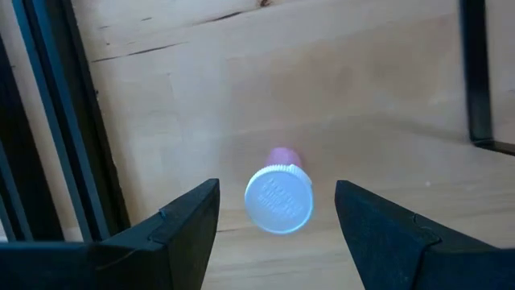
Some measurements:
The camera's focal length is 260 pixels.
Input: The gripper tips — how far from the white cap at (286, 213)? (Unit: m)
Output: roughly 0.01 m
